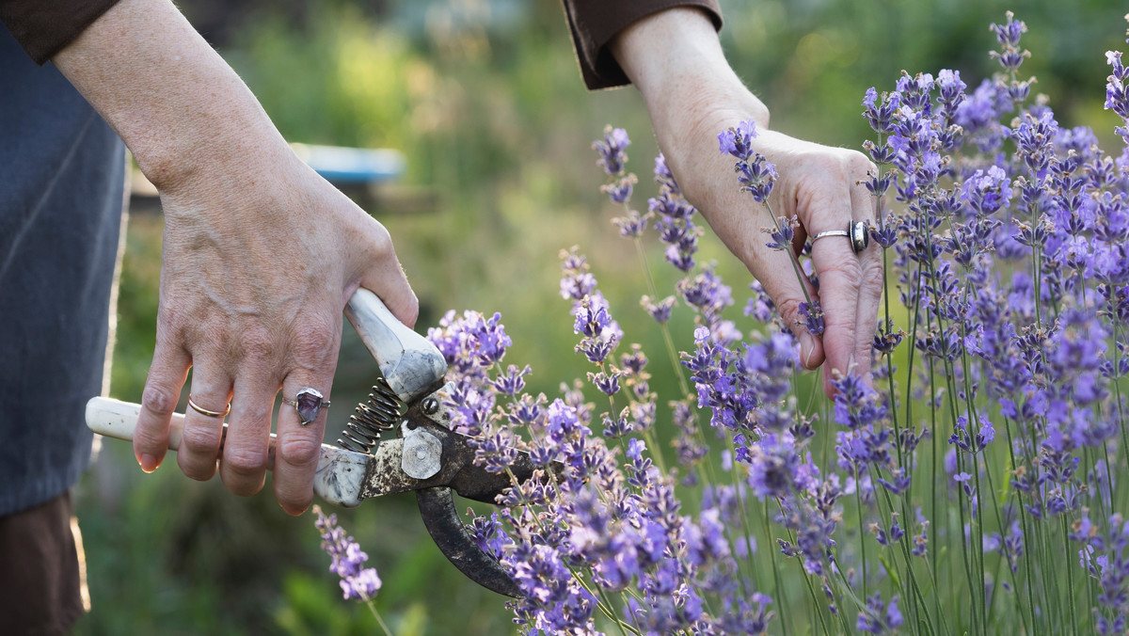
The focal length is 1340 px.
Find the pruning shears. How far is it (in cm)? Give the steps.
Location: (380, 455)
Opposite edges: (92, 398), (526, 479)
Apparent span = √((526 − 92)² + (479 − 398)²) = 441 px
Physical span ≈ 18.5 cm
Depth = focal length × physical span / apparent span = 1340 × 18.5 / 441 = 56.2 cm
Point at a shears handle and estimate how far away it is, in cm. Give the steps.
Location: (329, 465)
Opposite edges: (86, 410), (363, 483)
Apparent span = √((363 − 86)² + (483 − 410)²) = 286 px
Physical span ≈ 11.9 cm
Depth = focal length × physical span / apparent span = 1340 × 11.9 / 286 = 55.8 cm
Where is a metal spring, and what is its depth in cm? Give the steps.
Location: (372, 420)
Opposite edges: (349, 449), (391, 389)
Apparent span = √((391 − 349)² + (449 − 389)²) = 73 px
Physical span ≈ 3.1 cm
Depth = focal length × physical span / apparent span = 1340 × 3.1 / 73 = 56.9 cm
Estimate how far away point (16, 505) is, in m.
0.639
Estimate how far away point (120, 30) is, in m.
0.491
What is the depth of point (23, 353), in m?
0.628
